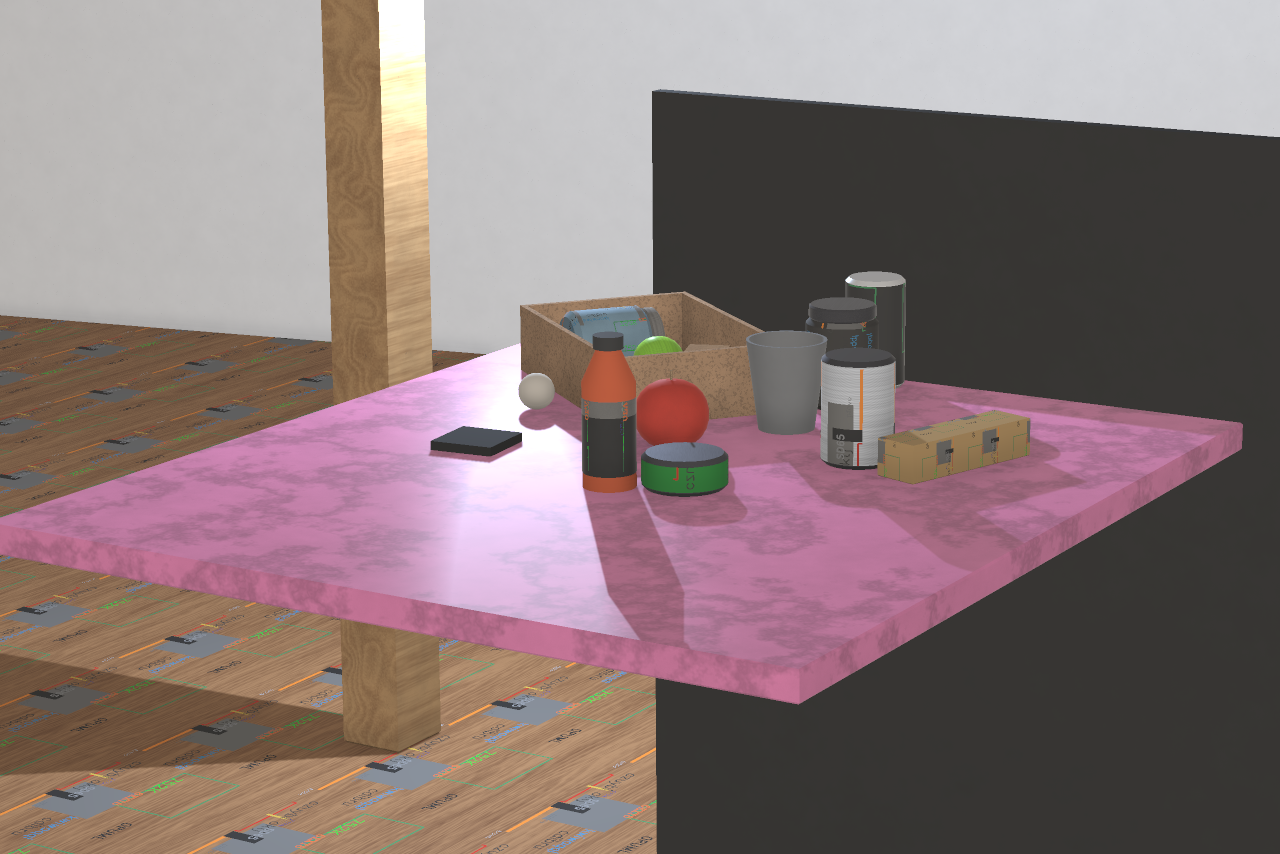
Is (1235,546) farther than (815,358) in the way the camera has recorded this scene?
Yes

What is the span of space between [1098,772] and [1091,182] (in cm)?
71.4

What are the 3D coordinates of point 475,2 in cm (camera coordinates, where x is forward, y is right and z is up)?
(714.9, -36.6, 94.6)

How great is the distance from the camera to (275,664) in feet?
16.848

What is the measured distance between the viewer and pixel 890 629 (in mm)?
2712

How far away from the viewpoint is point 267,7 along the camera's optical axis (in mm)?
7343

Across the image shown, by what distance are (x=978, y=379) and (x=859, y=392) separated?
682 mm

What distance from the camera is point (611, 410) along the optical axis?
121.84 inches

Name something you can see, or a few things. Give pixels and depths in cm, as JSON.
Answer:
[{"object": "bottle", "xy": [608, 418], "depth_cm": 309.6}, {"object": "tile", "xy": [476, 441], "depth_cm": 327.8}]

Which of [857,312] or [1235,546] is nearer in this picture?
[857,312]

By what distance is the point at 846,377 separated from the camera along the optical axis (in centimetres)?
316.9

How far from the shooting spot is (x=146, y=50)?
24.557 feet

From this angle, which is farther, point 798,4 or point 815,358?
point 798,4

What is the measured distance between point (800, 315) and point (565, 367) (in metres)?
0.531

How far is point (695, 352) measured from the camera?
3379 millimetres

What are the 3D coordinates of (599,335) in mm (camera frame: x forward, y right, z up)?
(3101, -39, 88)

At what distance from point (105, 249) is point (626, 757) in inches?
131.18

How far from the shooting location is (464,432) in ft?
10.876
